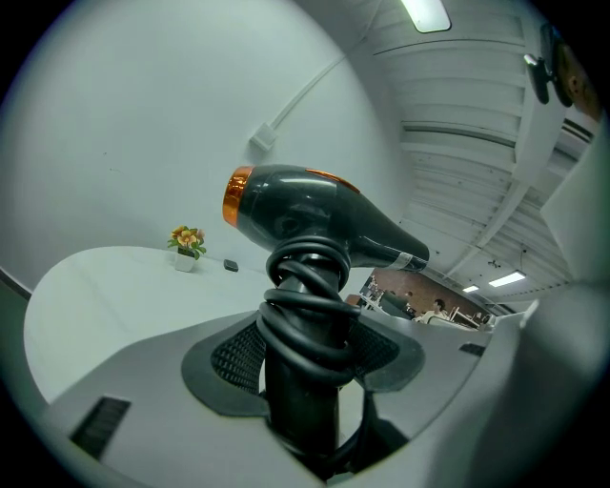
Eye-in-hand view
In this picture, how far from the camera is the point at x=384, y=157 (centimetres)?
Approx. 104.0 cm.
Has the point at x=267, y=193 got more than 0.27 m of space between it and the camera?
Nope.
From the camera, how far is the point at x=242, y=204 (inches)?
Approx. 4.4 in.
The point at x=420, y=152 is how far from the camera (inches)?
Approx. 43.3 in.
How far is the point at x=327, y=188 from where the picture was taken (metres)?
Approx. 0.113 m.
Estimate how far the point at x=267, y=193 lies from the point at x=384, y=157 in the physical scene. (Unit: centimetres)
Approx. 135.7 cm.
